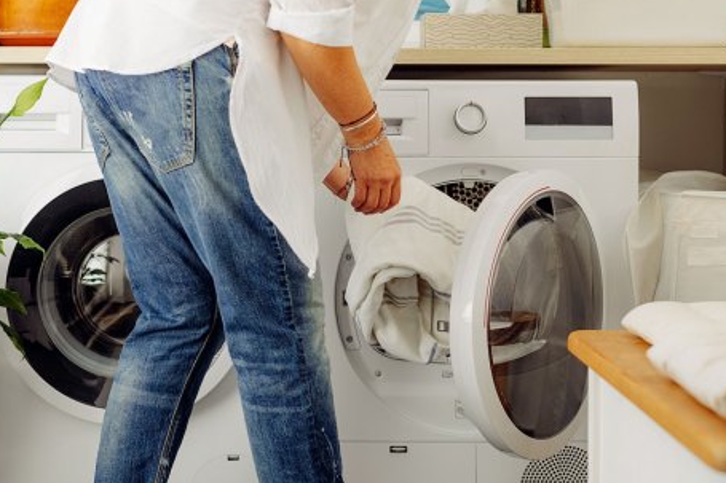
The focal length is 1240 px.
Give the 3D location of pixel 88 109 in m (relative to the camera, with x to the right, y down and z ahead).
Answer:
(-0.36, -0.18, 1.64)

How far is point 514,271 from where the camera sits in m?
1.86

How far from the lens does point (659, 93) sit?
276cm

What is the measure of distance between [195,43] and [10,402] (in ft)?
2.89

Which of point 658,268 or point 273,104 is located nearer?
point 273,104

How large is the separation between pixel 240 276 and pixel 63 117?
2.27ft

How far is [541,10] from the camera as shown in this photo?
267cm

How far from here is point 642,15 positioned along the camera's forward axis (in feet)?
7.18

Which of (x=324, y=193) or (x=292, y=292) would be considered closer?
(x=292, y=292)

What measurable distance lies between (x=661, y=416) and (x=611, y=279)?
1.17 m

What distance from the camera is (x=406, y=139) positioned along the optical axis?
2.08 metres

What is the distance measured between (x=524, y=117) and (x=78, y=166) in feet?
2.48

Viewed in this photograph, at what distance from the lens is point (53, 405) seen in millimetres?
2081

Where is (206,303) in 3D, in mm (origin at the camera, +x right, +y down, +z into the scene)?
(-217, 86, 1712)

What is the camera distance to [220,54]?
4.94ft

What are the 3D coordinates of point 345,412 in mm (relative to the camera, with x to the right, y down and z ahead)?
(-30, 289, 2087)

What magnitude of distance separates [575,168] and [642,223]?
147 mm

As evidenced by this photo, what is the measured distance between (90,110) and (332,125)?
1.06 ft

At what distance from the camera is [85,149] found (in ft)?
6.84

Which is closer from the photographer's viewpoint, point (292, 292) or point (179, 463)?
point (292, 292)

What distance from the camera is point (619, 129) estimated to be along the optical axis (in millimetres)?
2102

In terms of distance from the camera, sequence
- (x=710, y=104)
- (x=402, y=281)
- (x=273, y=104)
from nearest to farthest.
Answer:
(x=273, y=104) → (x=402, y=281) → (x=710, y=104)

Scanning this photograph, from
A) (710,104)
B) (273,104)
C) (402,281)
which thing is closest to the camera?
(273,104)
